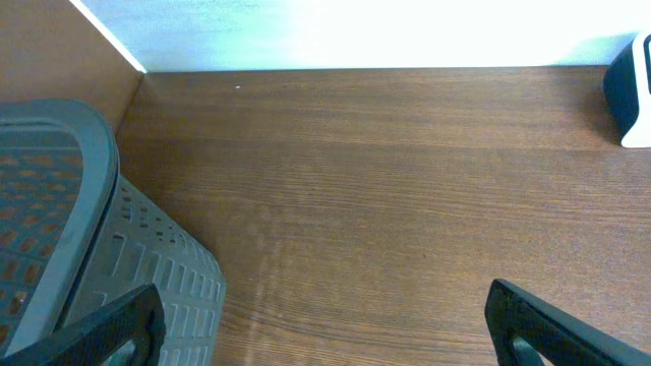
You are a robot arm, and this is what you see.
In the left-right direction, how far is the grey perforated basket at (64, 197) from the fingers? I need it in centimeters. No need to be exact. Digits only. Use signs: + is right. -27
Ignoring left-right and up-down, how far ahead of the fingers along the gripper's pointing direction is the grey perforated basket? I need it in centimeters. No need to be exact. Digits only. 23
